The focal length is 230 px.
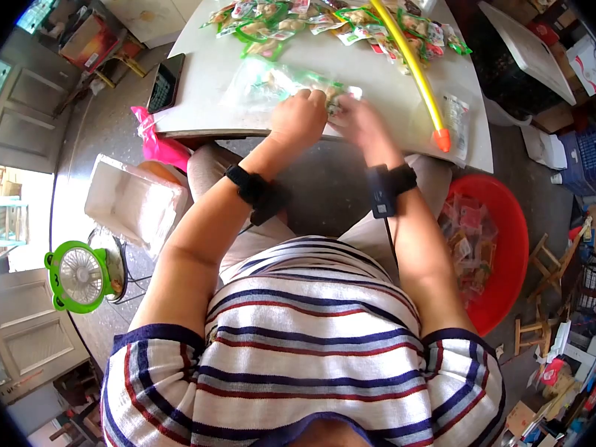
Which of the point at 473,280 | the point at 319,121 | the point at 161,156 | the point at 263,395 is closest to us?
the point at 263,395

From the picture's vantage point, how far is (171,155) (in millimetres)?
441

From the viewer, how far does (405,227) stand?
29.4 centimetres

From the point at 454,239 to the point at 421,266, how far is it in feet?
2.22

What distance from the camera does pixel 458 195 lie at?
2.442 ft

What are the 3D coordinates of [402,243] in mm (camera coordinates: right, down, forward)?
(150, 30, 304)

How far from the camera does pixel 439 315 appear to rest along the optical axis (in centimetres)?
20.3

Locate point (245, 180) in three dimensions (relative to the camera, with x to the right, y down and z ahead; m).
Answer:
(-0.067, -0.054, 0.282)

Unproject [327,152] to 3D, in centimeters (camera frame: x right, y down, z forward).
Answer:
(10.9, -26.7, 82.9)

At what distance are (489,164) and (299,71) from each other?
0.44m

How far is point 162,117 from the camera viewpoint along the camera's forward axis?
39.9cm

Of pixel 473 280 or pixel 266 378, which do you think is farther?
pixel 473 280

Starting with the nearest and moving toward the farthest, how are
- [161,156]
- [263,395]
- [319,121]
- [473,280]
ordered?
[263,395]
[319,121]
[161,156]
[473,280]

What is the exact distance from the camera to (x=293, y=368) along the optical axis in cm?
16.5

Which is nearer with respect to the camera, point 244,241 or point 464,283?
point 244,241

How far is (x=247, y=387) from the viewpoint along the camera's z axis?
137 millimetres

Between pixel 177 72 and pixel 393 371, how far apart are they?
652 mm

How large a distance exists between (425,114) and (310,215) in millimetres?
560

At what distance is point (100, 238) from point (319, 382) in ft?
2.91

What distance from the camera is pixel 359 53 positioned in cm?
37.7

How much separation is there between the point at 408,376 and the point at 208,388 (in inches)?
6.17

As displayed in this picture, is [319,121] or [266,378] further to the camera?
[319,121]

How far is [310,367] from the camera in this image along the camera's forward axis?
0.17 metres
